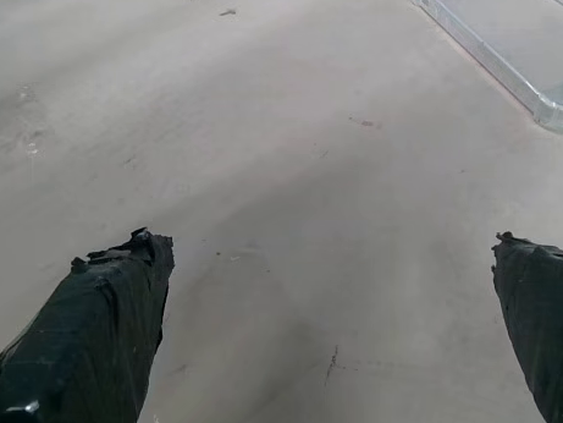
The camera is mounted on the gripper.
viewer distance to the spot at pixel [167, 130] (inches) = 7.7
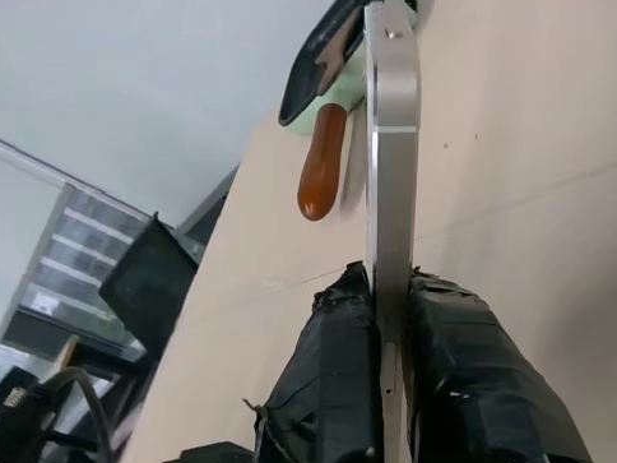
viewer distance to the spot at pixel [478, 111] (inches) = 11.6
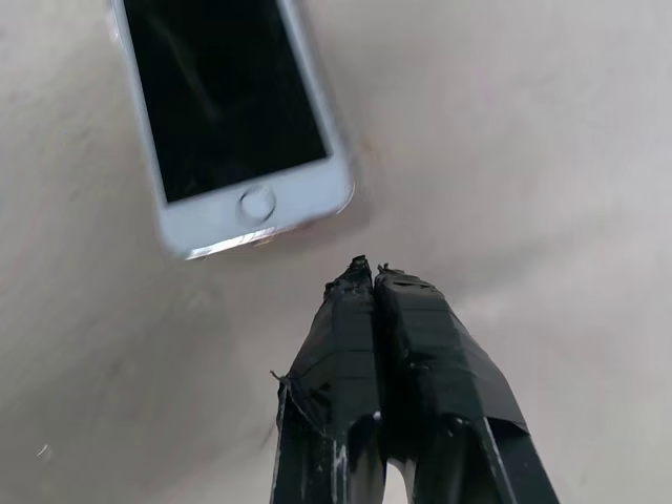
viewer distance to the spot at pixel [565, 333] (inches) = 4.9
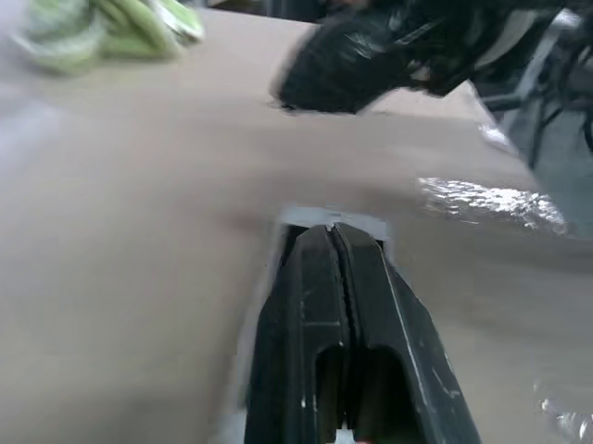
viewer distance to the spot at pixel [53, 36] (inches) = 11.5
